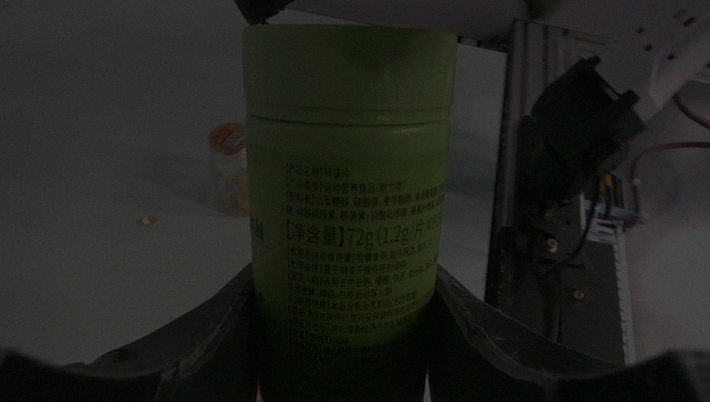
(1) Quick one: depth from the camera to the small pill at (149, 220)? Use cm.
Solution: 45 centimeters
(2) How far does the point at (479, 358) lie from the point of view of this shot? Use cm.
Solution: 7 centimeters
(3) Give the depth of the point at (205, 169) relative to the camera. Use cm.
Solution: 49 centimeters
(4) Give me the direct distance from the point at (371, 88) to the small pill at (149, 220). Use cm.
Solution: 43 centimeters
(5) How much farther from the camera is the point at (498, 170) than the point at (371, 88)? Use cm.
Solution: 44 centimeters
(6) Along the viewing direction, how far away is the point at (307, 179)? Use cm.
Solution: 9 centimeters
